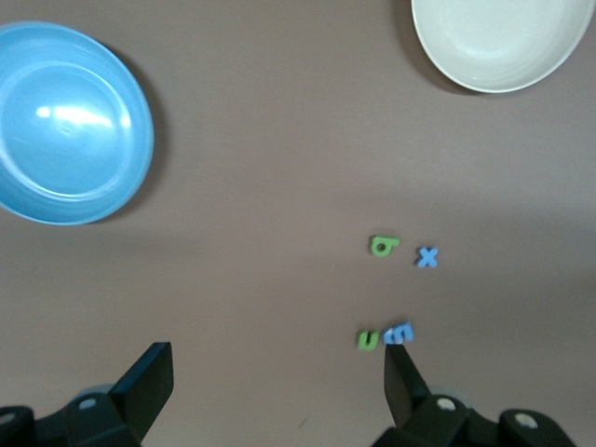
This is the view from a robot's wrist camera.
Give me the fingertip distance to the blue plate at pixel column 77, row 126.
[A] 68.3 inches
[B] 31.2 inches
[C] 6.5 inches
[D] 14.2 inches
Answer: D
from the fingertips, is the small blue x-shaped letter at pixel column 426, row 253 under 8.7 inches away
[A] Yes
[B] No
Answer: B
